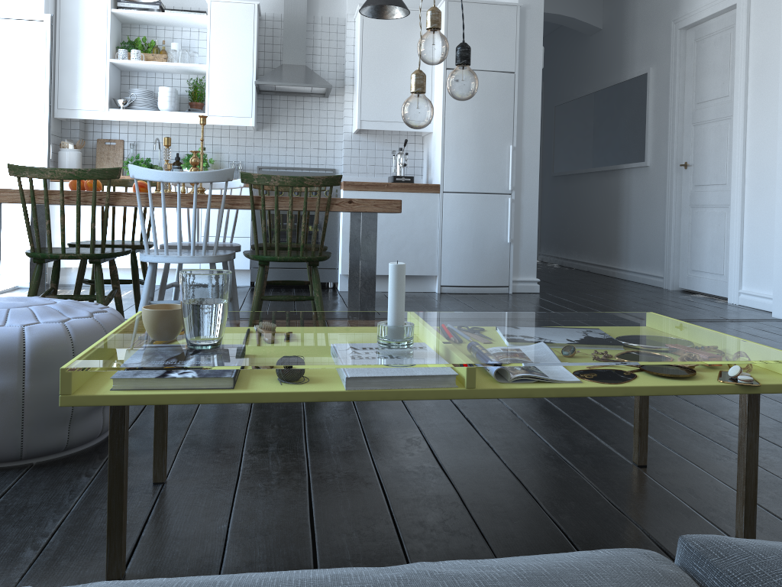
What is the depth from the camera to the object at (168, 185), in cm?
337.4
